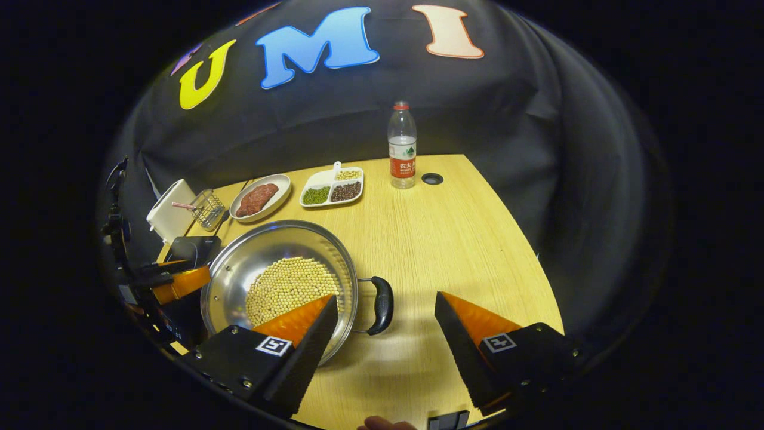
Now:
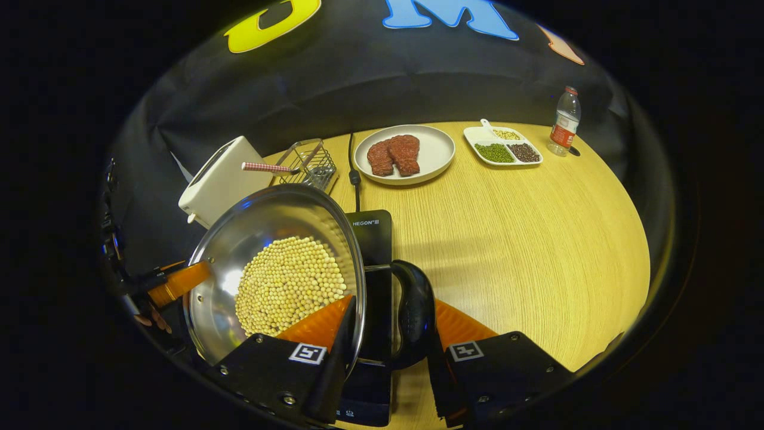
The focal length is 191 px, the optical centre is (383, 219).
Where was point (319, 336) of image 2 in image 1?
on the gripper
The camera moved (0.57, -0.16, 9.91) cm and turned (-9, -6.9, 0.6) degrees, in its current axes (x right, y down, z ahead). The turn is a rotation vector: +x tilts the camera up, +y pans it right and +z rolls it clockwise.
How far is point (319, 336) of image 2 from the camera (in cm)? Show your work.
Same point in image 1: it moves with the camera, so can't triangulate
Depth by eye ~ 8.0 cm
